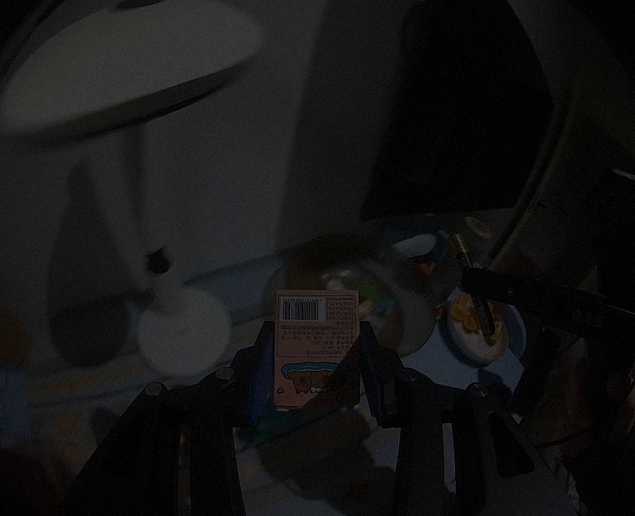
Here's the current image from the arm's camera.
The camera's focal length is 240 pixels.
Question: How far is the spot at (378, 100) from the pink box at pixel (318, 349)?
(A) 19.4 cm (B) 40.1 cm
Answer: B

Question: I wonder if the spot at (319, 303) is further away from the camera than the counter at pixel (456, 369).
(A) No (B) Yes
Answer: A

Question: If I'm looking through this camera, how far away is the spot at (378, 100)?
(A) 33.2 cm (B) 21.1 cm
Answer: A

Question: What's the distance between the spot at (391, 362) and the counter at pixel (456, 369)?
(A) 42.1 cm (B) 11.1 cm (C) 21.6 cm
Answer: A

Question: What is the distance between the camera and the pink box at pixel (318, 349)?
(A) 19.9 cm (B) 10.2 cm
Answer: B

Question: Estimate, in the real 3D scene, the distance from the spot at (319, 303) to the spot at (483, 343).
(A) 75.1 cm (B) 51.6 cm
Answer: B

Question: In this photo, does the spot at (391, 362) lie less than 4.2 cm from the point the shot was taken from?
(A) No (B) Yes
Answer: A

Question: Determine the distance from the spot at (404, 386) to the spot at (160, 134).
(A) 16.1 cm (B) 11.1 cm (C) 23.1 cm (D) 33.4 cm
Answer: D

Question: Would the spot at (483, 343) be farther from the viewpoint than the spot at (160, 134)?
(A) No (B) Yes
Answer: B

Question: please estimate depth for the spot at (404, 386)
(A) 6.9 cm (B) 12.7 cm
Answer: A

